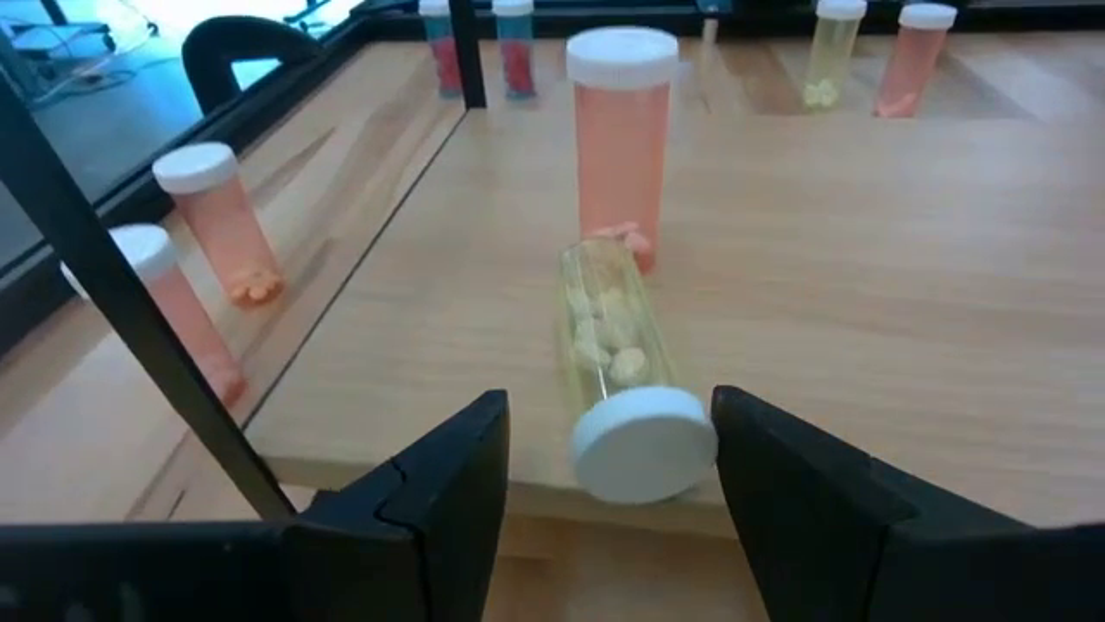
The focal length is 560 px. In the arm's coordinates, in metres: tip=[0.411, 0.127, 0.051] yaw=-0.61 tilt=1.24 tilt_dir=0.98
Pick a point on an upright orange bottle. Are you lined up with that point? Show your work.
Upright orange bottle: pixel (624, 135)
Where the gripper would land if lowered vertically: (609, 561)
Error right in the picture ≈ 0.008 m
Error up in the picture ≈ 0.060 m
Picture right, in the arm's axes = (cos(yaw), sin(yaw)) = (cos(-0.61), sin(-0.61)) = (0.820, -0.573)
Picture up, in the arm's axes = (-sin(yaw), cos(yaw)) = (0.573, 0.820)
Move = error right × picture right + error up × picture up = 0.008 × (0.820, -0.573) + 0.060 × (0.573, 0.820) = (0.041, 0.045) m
Goal = tip + move = (0.411, 0.127) + (0.041, 0.045) = (0.452, 0.172) m
Length of the move = √(0.041² + 0.045²) = 0.061 m
Lined up (within 0.02 m)? 0.061 ≥ 0.02, so no
